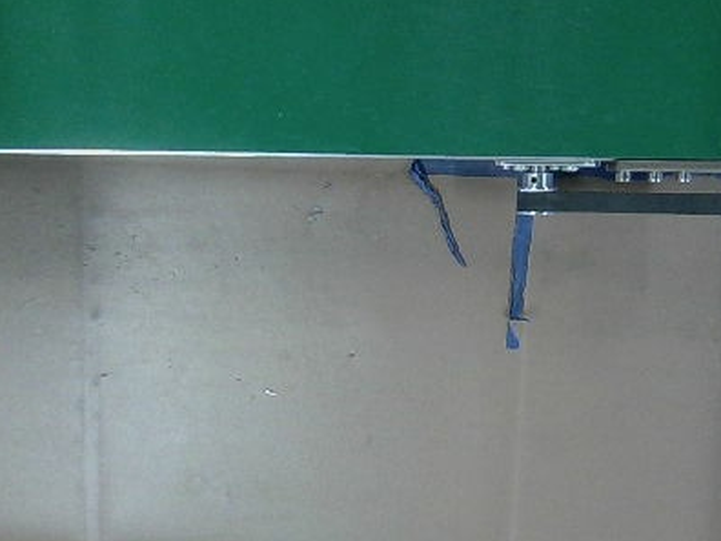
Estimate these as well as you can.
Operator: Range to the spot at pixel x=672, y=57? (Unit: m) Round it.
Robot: 0.39 metres
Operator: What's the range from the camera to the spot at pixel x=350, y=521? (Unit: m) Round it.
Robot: 0.50 metres
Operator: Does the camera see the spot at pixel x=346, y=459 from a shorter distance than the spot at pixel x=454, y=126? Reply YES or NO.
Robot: NO
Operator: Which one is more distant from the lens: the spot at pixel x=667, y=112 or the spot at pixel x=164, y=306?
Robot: The spot at pixel x=164, y=306
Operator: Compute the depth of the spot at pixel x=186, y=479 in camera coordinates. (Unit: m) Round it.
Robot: 0.50 metres
